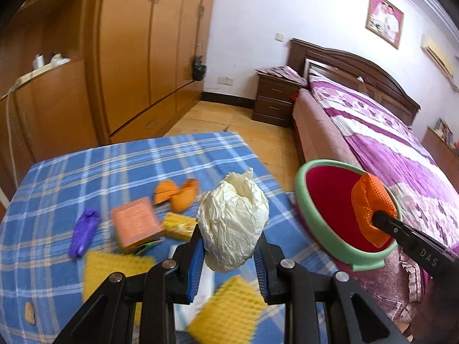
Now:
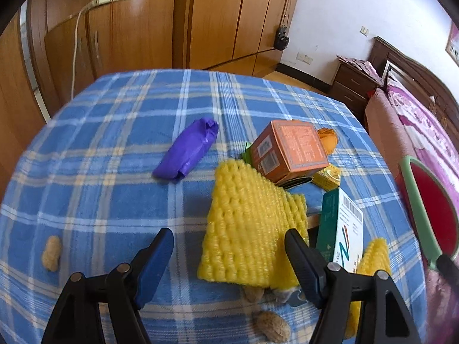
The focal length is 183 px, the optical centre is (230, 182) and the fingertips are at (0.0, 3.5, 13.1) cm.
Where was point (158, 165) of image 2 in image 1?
[69, 248]
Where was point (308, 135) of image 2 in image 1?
[141, 211]
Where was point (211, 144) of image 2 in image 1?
[97, 225]
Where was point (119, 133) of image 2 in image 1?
[47, 224]
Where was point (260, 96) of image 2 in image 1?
[142, 162]
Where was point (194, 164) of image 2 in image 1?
[87, 244]
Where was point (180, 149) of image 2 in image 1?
[76, 236]
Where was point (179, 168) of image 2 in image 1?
[76, 252]
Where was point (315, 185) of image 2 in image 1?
[173, 239]
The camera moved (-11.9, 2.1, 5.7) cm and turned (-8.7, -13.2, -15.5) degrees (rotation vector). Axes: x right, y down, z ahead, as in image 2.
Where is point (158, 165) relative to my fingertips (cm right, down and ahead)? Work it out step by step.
Match in image 1: (69, 248)
Lens distortion: too large to triangulate
Estimated depth: about 15.6 cm
Right of the camera: about -6.5 cm
Down from the camera: about -1.6 cm
From the fingertips = (right, down, depth) - fingertips = (-6.5, -1.6, 15.6) - (0.0, 3.5, 13.1) = (-6.5, -5.1, 2.5) cm
Between the fingers? no
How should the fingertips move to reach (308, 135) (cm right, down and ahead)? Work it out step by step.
Match in image 1: (141, 211)
Lens distortion: too large to triangulate
Estimated depth: about 14.0 cm
Right of the camera: about 6.5 cm
Down from the camera: about -4.0 cm
From the fingertips = (right, down, depth) - fingertips = (6.5, -4.0, 14.0) - (0.0, 3.5, 13.1) = (6.5, -7.5, 0.9) cm
Between the fingers? no
